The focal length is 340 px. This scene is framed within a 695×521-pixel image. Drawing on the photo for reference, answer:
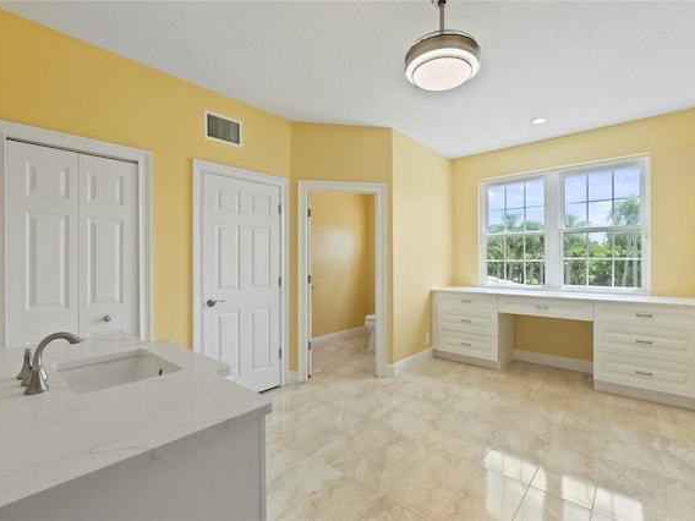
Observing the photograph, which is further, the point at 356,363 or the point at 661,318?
the point at 356,363

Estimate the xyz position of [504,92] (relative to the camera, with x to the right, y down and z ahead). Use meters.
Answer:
(1.30, -1.39, 2.75)

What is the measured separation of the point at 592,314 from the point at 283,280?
2.94 meters

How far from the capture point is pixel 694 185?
297cm

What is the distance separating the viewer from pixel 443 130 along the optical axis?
142 inches

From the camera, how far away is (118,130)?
2.39 m

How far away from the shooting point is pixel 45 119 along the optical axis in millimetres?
2129

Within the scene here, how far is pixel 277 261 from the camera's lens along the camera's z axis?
3332 millimetres

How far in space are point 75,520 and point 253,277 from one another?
2549mm

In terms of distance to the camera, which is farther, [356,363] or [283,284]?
[356,363]

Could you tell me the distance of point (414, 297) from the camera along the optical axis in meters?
3.88

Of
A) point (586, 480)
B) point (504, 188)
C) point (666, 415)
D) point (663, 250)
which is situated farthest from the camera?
point (504, 188)

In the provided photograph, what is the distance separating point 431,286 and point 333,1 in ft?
10.2

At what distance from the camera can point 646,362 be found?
2763 millimetres

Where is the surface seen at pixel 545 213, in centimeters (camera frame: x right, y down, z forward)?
(234, -56, 391)

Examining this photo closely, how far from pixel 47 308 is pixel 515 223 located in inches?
176

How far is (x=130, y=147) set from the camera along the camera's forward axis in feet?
7.99

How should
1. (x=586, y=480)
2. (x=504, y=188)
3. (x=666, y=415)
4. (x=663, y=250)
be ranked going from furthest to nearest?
(x=504, y=188), (x=663, y=250), (x=666, y=415), (x=586, y=480)

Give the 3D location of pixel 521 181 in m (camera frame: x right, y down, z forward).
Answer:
(2.16, -0.98, 4.11)

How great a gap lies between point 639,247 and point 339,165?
3.17 m

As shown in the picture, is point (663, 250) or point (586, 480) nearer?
point (586, 480)

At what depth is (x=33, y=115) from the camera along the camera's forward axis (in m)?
2.09

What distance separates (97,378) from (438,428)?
6.92 ft
